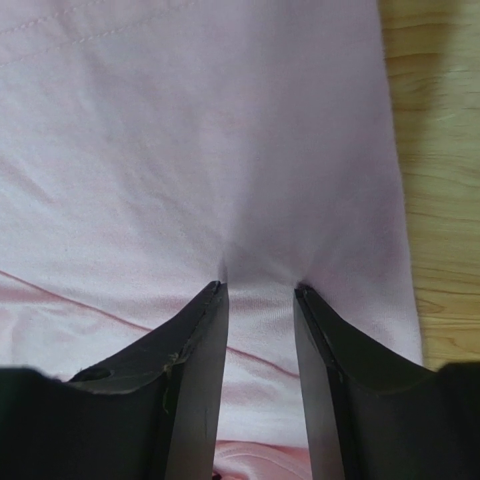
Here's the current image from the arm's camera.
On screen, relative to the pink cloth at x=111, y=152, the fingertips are lower.
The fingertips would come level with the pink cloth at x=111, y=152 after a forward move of 0.7 in.
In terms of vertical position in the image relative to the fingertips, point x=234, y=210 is further up.
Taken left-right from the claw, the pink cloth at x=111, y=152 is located 1.7 in left.
